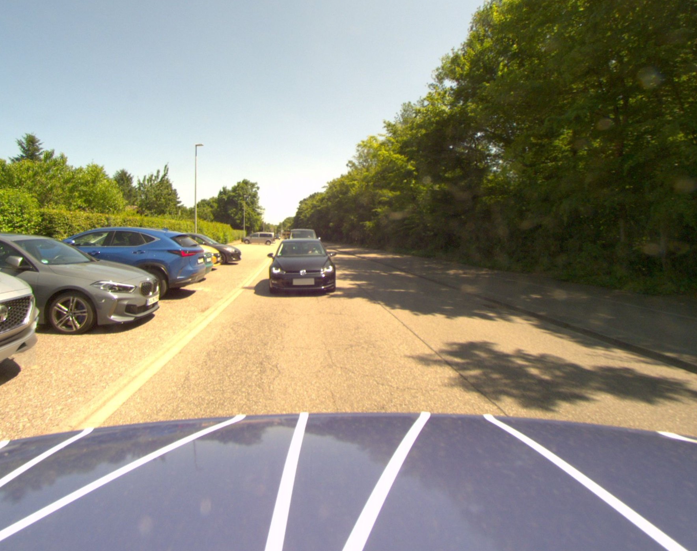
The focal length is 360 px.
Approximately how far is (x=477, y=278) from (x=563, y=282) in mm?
3035

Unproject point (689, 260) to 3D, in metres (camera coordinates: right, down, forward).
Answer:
(8.51, -0.47, 10.27)

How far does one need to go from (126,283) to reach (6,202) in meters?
7.55

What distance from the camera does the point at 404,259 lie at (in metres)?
25.9

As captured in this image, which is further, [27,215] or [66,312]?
[27,215]

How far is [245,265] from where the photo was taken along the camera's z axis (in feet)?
59.3

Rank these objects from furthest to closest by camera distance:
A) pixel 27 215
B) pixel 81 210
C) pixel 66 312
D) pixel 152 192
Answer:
pixel 152 192, pixel 81 210, pixel 27 215, pixel 66 312

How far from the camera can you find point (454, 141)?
61.2 feet

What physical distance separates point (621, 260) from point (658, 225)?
4.29 m

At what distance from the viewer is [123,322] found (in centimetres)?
521

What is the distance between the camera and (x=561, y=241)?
15.7m

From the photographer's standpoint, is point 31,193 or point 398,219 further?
point 398,219

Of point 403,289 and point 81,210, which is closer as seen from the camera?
point 403,289

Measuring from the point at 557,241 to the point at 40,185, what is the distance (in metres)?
22.8

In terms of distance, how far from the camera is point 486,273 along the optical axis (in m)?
17.8

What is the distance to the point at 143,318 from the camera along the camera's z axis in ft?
18.5

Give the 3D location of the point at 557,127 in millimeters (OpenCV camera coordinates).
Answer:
(5582, -4042, 10100)

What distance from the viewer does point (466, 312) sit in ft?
30.3

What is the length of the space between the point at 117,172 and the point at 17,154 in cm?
1946

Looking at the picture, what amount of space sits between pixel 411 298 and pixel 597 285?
613cm

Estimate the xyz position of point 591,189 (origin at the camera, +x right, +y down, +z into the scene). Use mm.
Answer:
(7745, -2866, 12465)

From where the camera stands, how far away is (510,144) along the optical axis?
16989 millimetres

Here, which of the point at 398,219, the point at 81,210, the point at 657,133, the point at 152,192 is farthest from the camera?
the point at 398,219
